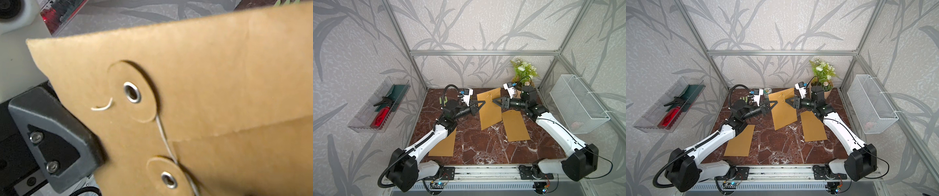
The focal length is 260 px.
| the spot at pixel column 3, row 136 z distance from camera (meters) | 0.188 |
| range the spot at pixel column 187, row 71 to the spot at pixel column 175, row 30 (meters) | 0.012 |
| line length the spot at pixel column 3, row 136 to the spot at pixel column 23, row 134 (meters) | 0.012 |
